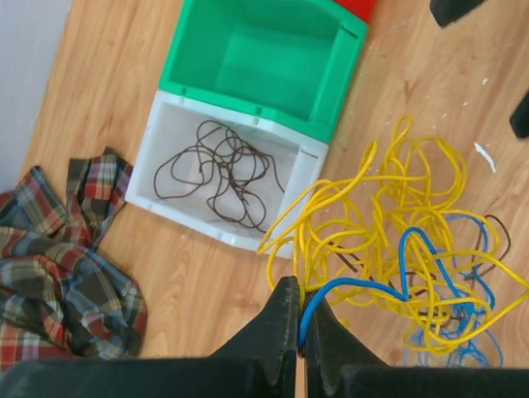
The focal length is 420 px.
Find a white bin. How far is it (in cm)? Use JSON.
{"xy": [167, 125], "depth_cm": 44.0}
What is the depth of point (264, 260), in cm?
46.8
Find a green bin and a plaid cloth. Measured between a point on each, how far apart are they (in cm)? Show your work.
Green bin: at (264, 53), depth ~ 47.2 cm
Plaid cloth: at (58, 305), depth ~ 52.3 cm
Offset in the image plane ~ 39.4 cm
Depth offset = 52.3 - 47.2 = 5.1 cm
Total distance = sqrt(offset in the image plane**2 + depth offset**2) = sqrt(39.4**2 + 5.1**2) = 39.7 cm
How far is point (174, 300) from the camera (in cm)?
50.8
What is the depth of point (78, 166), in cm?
55.7
